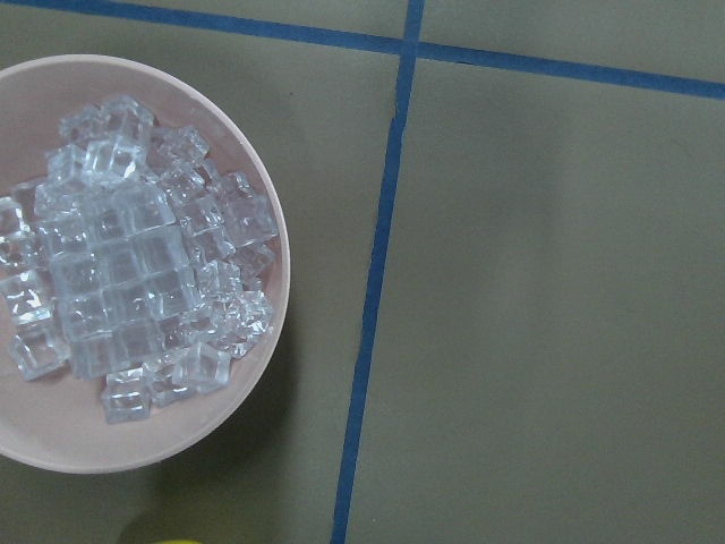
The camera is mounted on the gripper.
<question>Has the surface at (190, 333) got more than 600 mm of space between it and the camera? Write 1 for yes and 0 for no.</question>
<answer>0</answer>
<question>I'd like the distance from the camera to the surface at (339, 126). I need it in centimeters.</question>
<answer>Looks like 34.1 cm.</answer>
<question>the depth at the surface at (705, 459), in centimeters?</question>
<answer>It's roughly 34.6 cm from the lens.</answer>
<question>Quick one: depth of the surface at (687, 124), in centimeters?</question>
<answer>About 33.6 cm from the camera.</answer>
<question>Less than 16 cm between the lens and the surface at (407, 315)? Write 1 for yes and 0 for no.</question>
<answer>0</answer>
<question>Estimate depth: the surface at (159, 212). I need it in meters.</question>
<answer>Estimated at 0.289 m.</answer>
